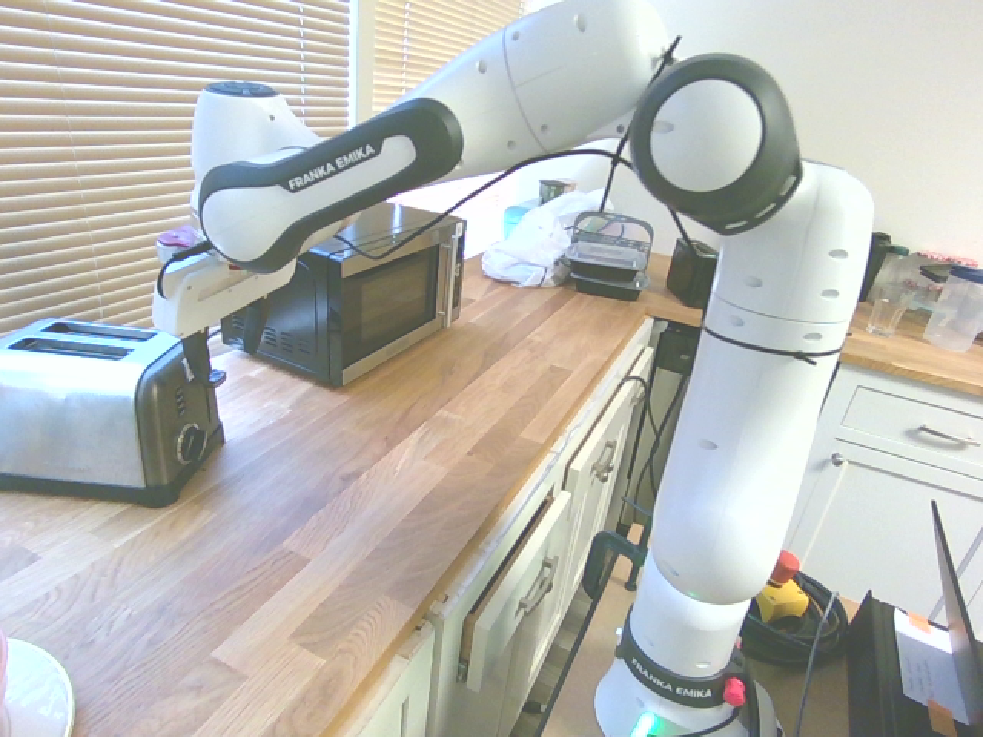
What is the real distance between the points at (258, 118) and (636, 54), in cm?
35.7
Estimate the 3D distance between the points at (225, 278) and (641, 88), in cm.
48.0
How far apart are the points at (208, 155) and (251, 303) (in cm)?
22.5
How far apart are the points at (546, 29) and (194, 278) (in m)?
0.42
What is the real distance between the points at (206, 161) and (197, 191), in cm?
4.4
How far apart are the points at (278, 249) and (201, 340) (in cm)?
23.6
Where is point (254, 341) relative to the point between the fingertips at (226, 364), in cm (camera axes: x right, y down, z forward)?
2.8, -3.1, 2.0
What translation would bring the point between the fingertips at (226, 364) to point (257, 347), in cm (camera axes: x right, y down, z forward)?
2.9, -2.3, 2.9
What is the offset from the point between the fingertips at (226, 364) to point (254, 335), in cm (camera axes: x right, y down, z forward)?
3.0, -3.9, 1.5
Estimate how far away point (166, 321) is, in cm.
63.8
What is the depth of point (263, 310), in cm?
78.8
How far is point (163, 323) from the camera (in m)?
0.64
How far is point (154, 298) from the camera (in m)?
0.63
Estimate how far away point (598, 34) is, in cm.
43.5
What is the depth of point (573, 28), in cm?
44.0
